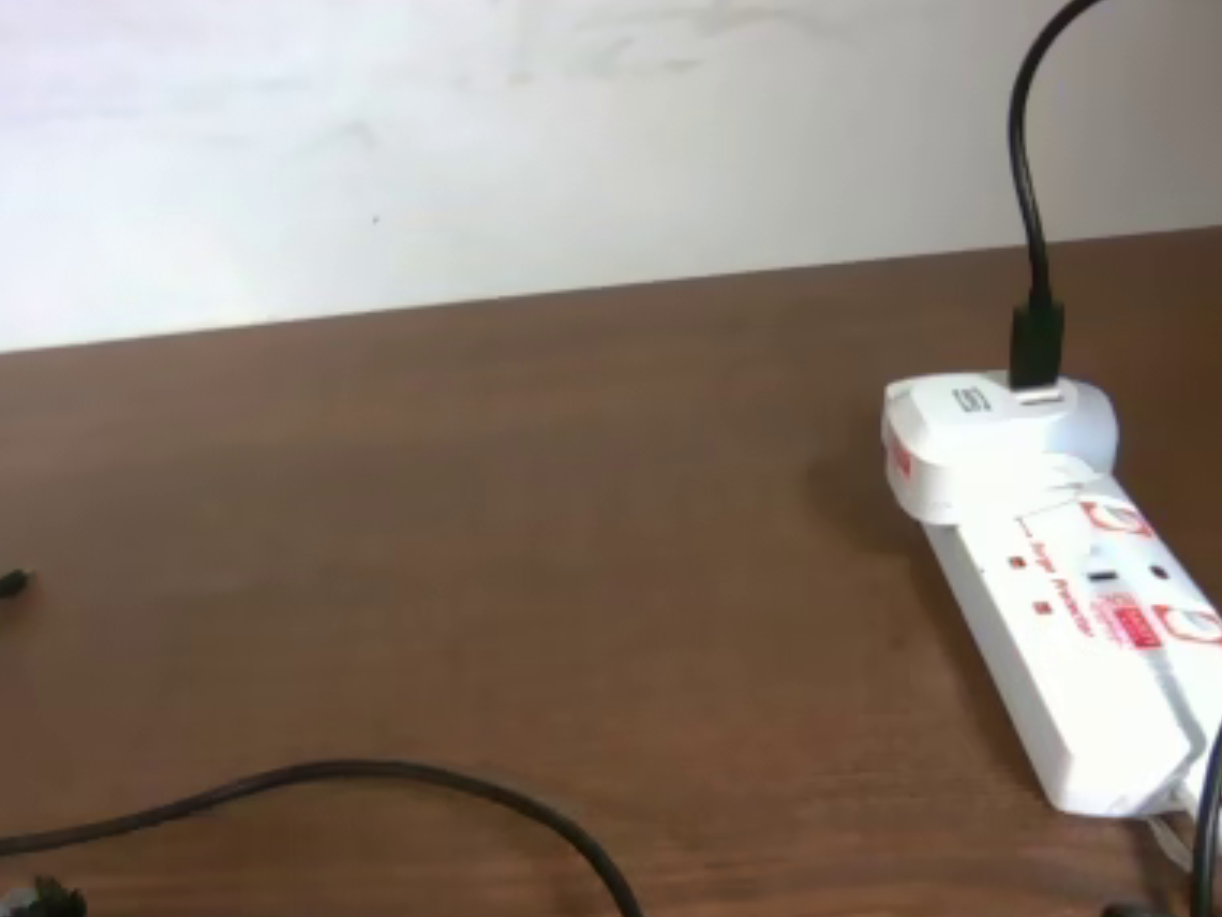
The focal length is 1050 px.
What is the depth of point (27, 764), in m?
0.334
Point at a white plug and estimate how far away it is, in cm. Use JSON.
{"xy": [1111, 651], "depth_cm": 29.4}
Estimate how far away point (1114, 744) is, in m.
0.273
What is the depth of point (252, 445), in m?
0.490
